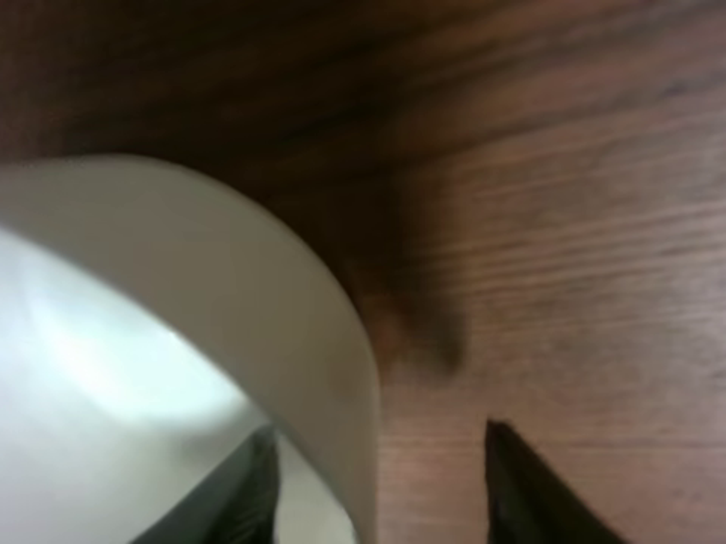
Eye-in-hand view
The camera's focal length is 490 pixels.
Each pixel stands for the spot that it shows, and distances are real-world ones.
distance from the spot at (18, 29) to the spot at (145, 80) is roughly 0.03 meters
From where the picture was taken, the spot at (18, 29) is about 0.10 meters away.
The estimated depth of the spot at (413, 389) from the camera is 0.12 meters.
